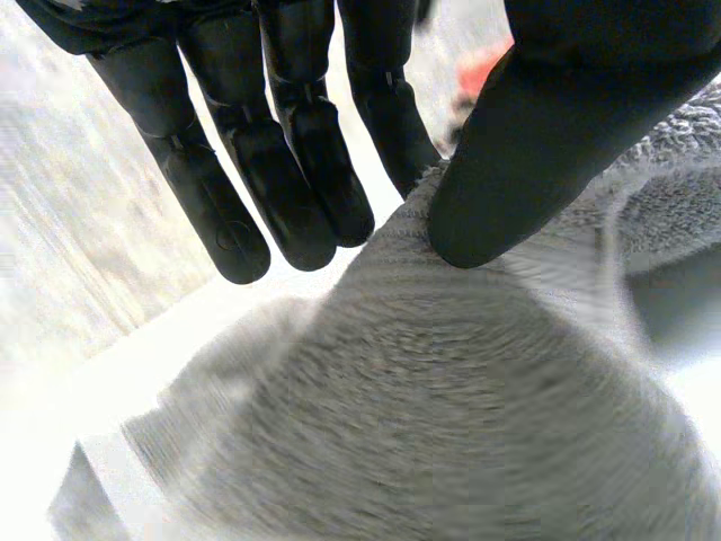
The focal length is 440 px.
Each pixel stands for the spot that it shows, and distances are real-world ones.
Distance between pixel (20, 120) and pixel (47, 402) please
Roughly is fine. Looks like 0.35 m.
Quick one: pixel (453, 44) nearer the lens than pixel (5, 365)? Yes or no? No
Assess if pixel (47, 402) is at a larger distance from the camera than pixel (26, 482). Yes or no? Yes
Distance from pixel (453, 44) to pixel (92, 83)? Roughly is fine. Just about 0.75 m.
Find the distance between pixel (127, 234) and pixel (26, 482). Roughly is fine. My estimate is 0.36 m.
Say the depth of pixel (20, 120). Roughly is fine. I'd say 0.54 m.
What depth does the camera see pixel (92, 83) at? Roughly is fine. About 0.59 m from the camera.
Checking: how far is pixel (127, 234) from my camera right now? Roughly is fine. The depth is 0.62 m.
